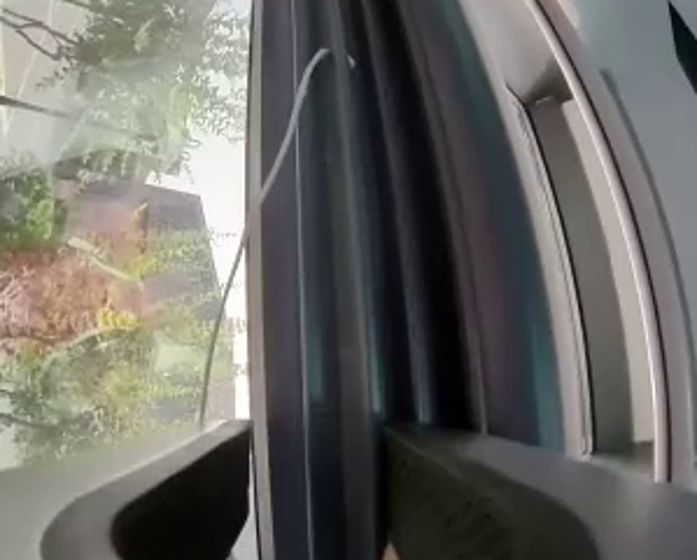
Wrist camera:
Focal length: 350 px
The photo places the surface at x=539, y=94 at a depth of 0.745m.
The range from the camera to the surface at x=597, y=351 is 0.676m.
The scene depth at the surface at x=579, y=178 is 0.721m.
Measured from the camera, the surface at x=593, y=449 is 0.647m away.
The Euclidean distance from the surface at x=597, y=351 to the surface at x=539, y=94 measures 0.590m.
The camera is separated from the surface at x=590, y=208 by 0.705m.
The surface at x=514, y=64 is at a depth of 0.647m.
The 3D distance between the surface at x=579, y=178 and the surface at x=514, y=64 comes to 0.289m.
